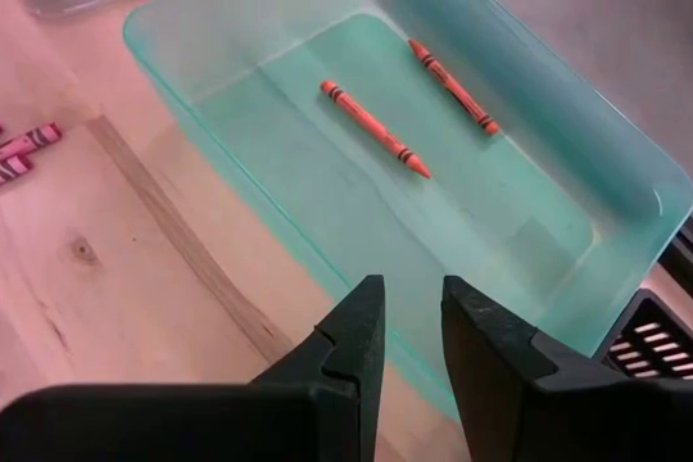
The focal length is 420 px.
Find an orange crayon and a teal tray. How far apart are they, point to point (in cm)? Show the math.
Orange crayon: at (336, 94), depth ≈ 26.7 cm
Teal tray: at (547, 212), depth ≈ 27.9 cm
Difference in the image plane ≈ 15.9 cm
Depth difference = 27.9 - 26.7 = 1.2 cm
Distance = √(difference in the image plane² + depth difference²) = √(15.9² + 1.2²) = 15.9 cm
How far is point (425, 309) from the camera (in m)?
0.237
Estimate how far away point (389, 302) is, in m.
0.234
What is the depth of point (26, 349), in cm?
18.9
